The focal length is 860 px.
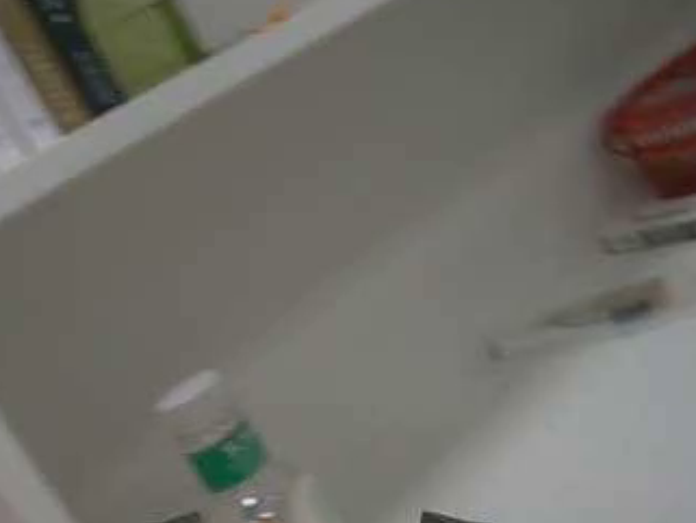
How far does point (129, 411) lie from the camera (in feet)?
2.026

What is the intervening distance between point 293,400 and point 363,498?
0.096 metres

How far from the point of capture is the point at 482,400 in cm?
72.2

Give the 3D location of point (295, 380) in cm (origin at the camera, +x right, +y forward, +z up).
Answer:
(-4.3, 68.8, -9.8)

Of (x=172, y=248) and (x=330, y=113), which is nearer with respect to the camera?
(x=172, y=248)

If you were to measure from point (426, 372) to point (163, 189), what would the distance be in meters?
0.277

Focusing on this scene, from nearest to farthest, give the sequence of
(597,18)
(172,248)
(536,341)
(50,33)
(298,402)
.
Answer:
1. (50,33)
2. (172,248)
3. (298,402)
4. (536,341)
5. (597,18)

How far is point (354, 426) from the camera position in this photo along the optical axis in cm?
70.9

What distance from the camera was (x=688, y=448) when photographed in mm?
541

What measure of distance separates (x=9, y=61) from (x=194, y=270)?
25.6 centimetres

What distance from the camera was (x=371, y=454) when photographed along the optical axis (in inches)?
27.64

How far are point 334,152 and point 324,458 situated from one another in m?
0.254

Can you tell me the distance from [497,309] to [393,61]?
0.789 feet

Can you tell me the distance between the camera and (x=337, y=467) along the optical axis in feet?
2.276

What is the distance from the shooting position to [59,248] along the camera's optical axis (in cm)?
59.7

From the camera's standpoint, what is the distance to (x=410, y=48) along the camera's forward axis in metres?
0.776

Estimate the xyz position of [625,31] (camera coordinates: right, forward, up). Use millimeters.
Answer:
(287, 948, 238)

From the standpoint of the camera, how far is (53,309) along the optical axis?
59.1 cm

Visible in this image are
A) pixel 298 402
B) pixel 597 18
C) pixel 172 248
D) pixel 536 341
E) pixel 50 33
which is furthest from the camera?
pixel 597 18

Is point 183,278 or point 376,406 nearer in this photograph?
point 183,278

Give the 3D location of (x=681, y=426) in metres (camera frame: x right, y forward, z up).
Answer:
(0.214, 0.563, -0.108)

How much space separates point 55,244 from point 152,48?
0.166m

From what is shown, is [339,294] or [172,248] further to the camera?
[339,294]
